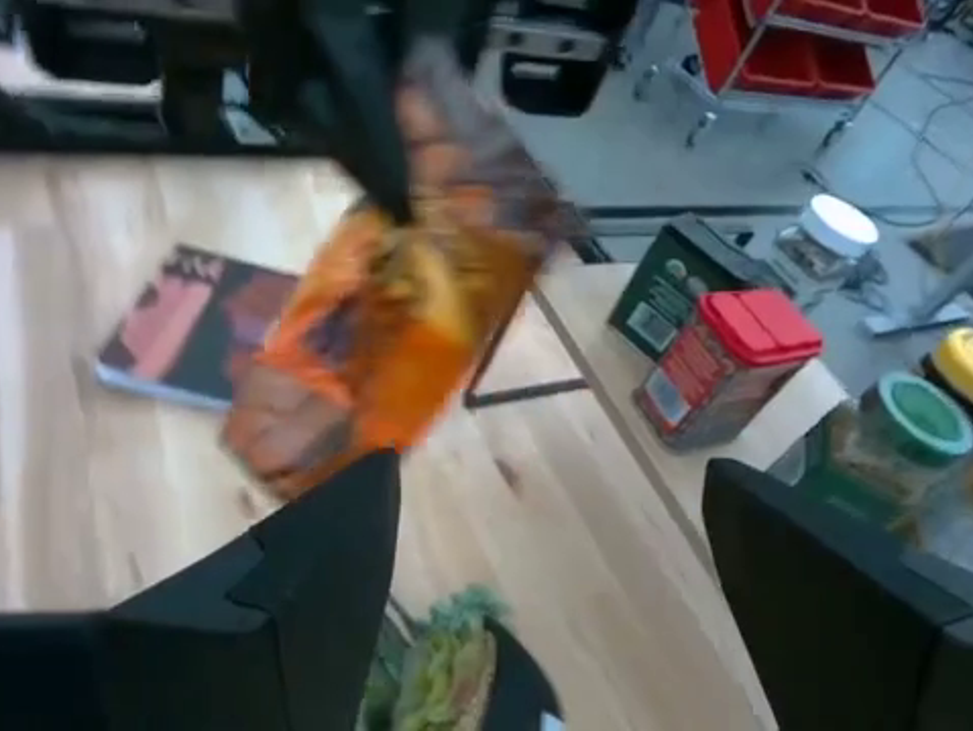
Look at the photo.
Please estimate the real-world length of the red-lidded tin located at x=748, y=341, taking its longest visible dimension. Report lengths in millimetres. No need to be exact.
97
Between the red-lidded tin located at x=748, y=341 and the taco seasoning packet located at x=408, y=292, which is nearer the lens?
taco seasoning packet
